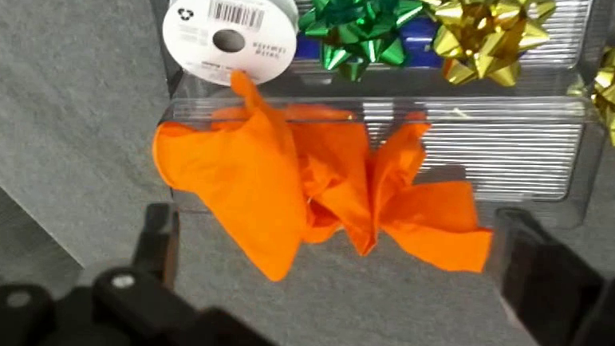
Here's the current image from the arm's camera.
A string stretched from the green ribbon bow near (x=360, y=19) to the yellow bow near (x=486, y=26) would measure 7 cm.
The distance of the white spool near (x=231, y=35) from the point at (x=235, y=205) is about 10 cm.
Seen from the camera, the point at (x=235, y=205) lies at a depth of 33 cm.
